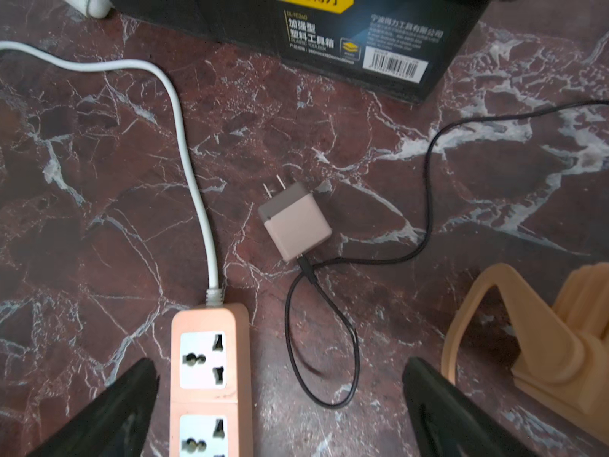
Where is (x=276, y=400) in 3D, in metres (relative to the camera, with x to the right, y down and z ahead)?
(-0.022, 0.121, 0.194)

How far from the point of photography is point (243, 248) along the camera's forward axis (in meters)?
0.214

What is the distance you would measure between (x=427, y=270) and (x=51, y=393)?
0.332 m

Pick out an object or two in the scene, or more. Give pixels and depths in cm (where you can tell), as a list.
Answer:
- pinkish adapter [296,225]: 18.9 cm
- black cable [429,190]

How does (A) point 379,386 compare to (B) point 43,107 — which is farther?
(B) point 43,107

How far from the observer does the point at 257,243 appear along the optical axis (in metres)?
0.214

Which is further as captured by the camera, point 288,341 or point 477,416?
point 288,341

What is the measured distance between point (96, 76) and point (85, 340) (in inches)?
9.99

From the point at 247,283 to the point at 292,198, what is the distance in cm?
7.6

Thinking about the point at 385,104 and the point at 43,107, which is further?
the point at 43,107

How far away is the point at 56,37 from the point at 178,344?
362mm

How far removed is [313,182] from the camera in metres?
0.219

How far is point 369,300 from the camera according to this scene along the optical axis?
0.201m

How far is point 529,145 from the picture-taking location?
0.210m

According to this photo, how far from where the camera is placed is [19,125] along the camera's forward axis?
25.5 centimetres

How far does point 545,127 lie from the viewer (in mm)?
211

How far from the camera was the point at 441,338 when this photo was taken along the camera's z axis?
0.193 meters

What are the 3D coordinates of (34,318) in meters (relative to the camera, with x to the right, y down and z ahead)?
(-0.256, 0.080, 0.219)
